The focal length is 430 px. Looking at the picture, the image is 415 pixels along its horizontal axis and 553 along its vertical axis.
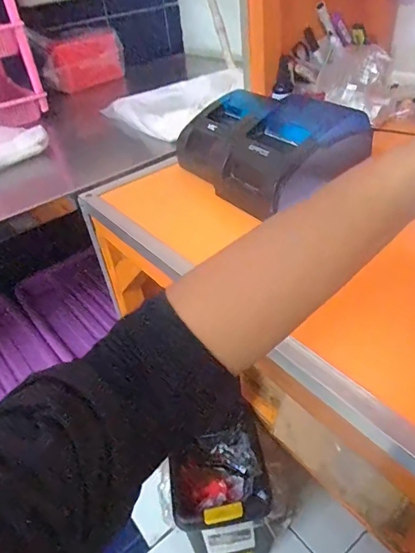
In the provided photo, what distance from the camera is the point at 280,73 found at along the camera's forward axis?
728mm

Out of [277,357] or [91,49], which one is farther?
[91,49]

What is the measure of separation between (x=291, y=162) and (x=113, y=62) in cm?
102.0

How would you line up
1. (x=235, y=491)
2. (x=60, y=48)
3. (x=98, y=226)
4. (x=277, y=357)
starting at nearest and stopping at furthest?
(x=277, y=357) → (x=98, y=226) → (x=235, y=491) → (x=60, y=48)

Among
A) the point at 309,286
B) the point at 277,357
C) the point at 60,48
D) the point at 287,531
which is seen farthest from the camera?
the point at 60,48

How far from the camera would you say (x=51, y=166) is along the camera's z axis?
1070 mm

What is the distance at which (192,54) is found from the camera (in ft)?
5.11

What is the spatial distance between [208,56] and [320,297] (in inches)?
61.04

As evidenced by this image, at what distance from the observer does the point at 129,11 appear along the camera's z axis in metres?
1.35

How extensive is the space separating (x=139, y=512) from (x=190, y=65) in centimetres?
146.4

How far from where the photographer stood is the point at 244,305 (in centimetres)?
26.8

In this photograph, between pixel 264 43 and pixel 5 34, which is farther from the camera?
pixel 5 34

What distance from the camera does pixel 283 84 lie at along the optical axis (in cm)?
74.2

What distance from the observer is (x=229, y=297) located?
26.5cm

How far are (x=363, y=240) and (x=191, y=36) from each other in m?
1.53

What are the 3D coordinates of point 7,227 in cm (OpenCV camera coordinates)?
(-29.7, -7.3, 63.2)

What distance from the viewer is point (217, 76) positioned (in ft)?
3.33

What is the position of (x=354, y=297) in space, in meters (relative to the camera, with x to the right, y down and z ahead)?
(0.163, 0.024, 0.473)

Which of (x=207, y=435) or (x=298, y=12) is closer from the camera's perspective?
(x=298, y=12)

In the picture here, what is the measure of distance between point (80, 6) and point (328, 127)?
103.6cm

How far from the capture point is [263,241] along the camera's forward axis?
26.4 cm

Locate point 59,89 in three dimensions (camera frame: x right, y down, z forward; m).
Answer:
(-0.421, -0.533, 1.213)

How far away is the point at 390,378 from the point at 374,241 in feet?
0.85
